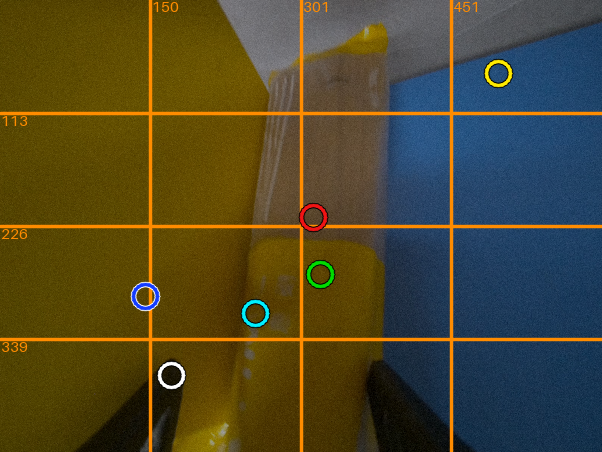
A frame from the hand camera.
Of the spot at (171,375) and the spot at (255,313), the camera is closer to the spot at (171,375).
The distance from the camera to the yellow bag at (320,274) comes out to 108 mm.
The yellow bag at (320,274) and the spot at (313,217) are 28 mm apart.
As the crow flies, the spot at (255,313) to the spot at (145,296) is 44 mm.
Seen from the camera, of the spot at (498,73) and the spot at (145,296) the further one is the spot at (498,73).
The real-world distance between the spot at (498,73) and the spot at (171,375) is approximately 210 mm.
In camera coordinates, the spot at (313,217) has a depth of 124 mm.
